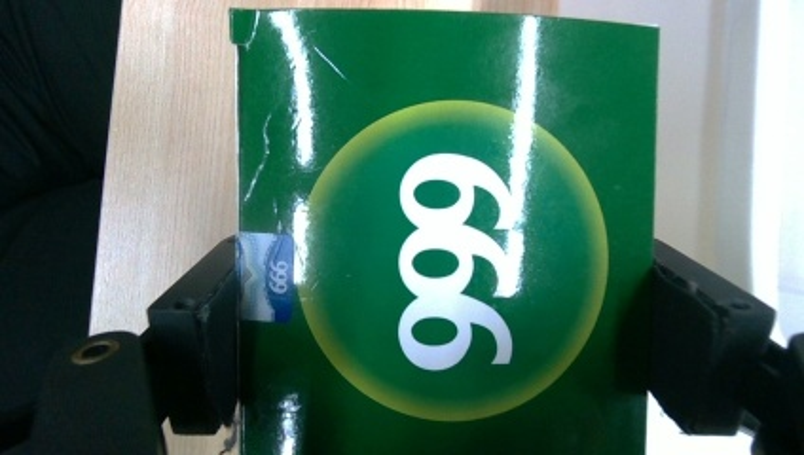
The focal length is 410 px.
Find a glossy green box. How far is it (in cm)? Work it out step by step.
Position in the image: (448, 129)
Edges: (241, 230), (650, 235)
Apparent size = sqrt((650 - 241)^2 + (235 - 230)^2) = 409 px
Real size ≈ 7.7 cm
Distance = focal length * real size / apparent size = 410 * 7.7 / 409 = 7.7 cm
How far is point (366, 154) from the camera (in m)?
0.074
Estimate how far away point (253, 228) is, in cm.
7.5
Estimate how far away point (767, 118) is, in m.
0.247
